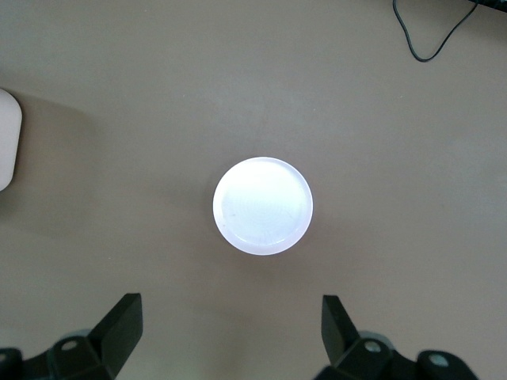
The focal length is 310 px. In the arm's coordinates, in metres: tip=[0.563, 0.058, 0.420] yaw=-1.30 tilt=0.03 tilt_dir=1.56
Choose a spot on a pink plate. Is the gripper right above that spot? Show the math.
Pink plate: pixel (261, 204)
Going straight down, the gripper lands at: (253, 198)
Offset right in the picture ≈ 0.016 m
Offset up in the picture ≈ -0.012 m
Picture right, in the arm's axes = (cos(yaw), sin(yaw)) = (cos(-1.30), sin(-1.30)) = (0.267, -0.964)
Picture up, in the arm's axes = (-sin(yaw), cos(yaw)) = (0.964, 0.267)
Move = offset right × picture right + offset up × picture up = 0.016 × (0.267, -0.964) + (-0.012) × (0.964, 0.267) = (-0.007, -0.019) m
New position = tip + move = (0.563, 0.058) + (-0.007, -0.019) = (0.556, 0.039) m
Distance to move = √((-0.007)² + (-0.019)²) = 0.02025 m
Lined up (within 0.02 m)? 0.02025 ≥ 0.02, so no
